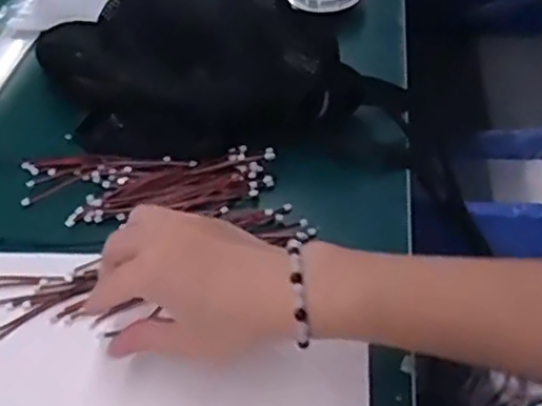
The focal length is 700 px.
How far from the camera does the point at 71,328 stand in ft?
1.359

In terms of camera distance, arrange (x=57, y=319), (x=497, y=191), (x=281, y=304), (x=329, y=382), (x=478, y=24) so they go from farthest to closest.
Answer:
(x=478, y=24) > (x=497, y=191) > (x=57, y=319) > (x=329, y=382) > (x=281, y=304)

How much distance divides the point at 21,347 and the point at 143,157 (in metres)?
0.157

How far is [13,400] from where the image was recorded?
0.382 m

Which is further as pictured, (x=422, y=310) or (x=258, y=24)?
(x=258, y=24)

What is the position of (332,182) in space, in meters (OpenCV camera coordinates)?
(0.044, -0.015, 0.503)

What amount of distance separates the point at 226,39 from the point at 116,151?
11.5 centimetres

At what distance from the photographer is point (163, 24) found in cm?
53.1

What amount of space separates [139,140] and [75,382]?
0.187 m

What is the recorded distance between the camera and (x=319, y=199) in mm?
504

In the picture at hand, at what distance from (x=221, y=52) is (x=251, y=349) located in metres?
0.243

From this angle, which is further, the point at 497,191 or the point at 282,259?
the point at 497,191

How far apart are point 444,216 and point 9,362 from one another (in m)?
0.404

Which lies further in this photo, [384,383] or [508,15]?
[508,15]

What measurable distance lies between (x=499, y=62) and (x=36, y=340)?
5.759ft

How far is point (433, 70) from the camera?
6.090ft

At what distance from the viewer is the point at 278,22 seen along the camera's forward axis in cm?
48.3

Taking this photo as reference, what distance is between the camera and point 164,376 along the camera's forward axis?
0.377m

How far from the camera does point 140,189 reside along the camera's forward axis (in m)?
0.483

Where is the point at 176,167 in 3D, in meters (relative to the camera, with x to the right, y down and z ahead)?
(-0.067, -0.025, 0.494)

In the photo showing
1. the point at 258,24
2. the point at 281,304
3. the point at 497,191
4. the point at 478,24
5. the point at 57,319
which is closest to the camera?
the point at 281,304

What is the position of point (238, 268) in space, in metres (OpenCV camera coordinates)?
(-0.015, 0.031, 0.336)

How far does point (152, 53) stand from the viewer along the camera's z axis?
20.72 inches
